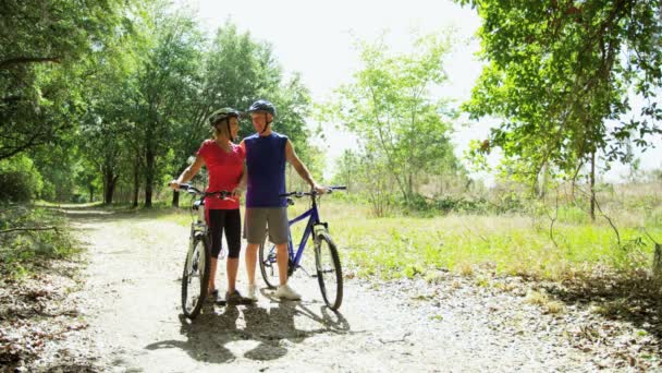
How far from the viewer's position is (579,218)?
13.3m

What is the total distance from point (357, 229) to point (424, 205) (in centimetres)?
1001

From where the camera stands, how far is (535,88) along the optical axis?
719cm

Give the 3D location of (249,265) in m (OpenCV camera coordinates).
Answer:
(-0.91, 0.88, 5.37)

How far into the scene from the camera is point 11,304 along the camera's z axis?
17.1 ft

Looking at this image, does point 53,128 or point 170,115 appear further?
point 170,115

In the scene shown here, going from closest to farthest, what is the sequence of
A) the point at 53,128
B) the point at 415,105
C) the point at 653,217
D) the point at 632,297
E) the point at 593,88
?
1. the point at 632,297
2. the point at 593,88
3. the point at 653,217
4. the point at 53,128
5. the point at 415,105

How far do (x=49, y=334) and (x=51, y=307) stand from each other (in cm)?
122

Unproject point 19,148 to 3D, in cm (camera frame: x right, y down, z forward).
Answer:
(-1169, -141, 1800)

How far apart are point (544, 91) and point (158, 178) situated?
91.7ft

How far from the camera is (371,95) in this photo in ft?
79.8

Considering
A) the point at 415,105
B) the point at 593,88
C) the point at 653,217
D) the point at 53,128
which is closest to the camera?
the point at 593,88

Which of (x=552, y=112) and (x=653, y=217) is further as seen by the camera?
(x=653, y=217)

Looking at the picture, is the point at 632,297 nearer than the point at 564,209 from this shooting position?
Yes

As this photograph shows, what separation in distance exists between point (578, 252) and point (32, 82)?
10.6 meters

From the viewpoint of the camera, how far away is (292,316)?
502 cm

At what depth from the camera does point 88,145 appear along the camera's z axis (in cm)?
2695

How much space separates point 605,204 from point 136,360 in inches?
585

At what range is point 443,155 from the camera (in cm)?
2980

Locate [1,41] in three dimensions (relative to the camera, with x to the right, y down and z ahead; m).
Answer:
(-5.37, -2.35, 7.83)

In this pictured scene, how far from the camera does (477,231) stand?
11.1 meters

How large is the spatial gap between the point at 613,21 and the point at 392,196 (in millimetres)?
12538

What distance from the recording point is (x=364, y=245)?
1012cm
